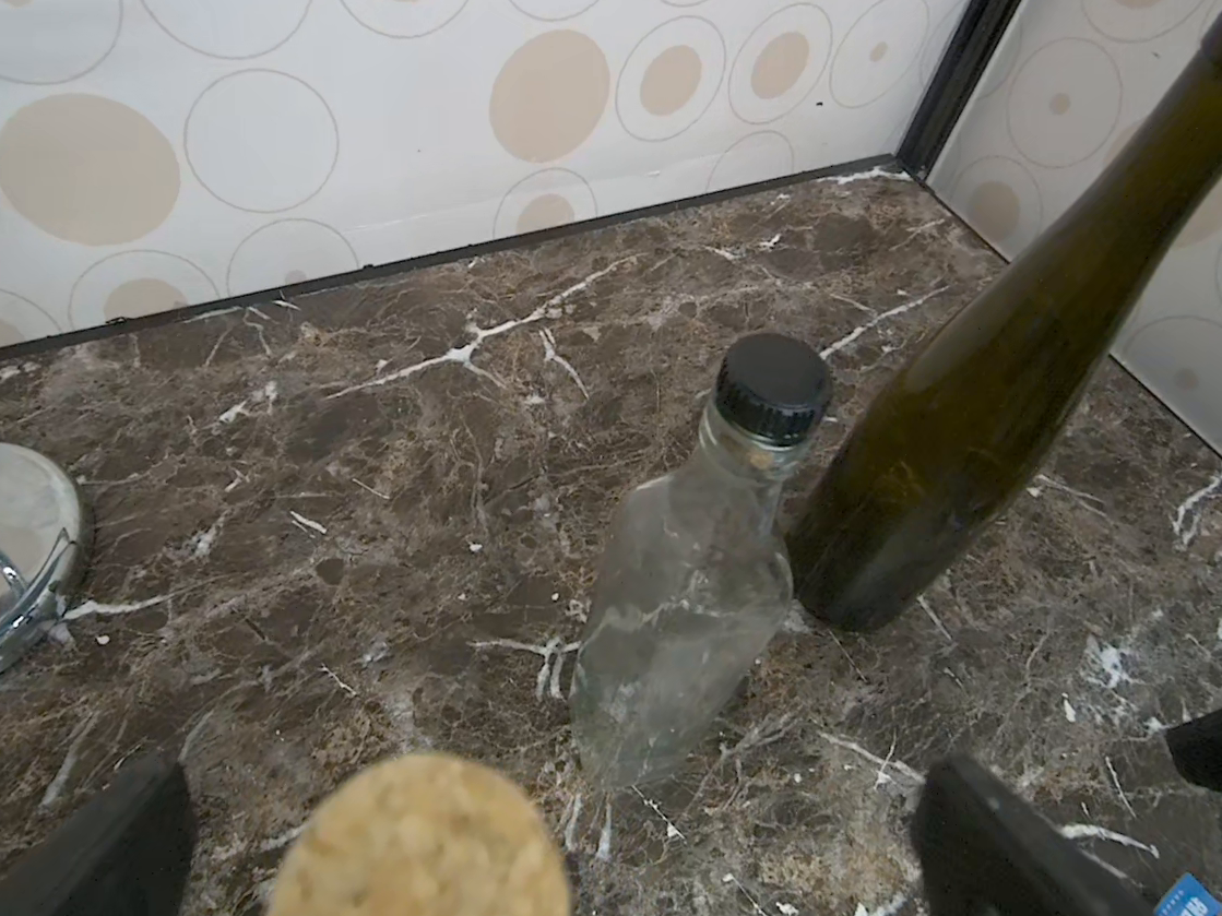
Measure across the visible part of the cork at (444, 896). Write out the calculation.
Physical span ≈ 2.2 cm
Opposite edges: (269, 896), (571, 896)
Span in the image = 571 - 269 = 302 px
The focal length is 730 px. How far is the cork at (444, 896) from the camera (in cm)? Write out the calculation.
Distance from the camera = focal length * physical span / span in the image = 730 * 2.2 / 302 = 5.3 cm
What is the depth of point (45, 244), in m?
0.507
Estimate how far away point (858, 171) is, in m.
0.735
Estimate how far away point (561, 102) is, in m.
0.597
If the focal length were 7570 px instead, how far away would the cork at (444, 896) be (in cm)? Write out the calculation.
Distance from the camera = focal length * physical span / span in the image = 7570 * 2.2 / 302 = 55.1 cm
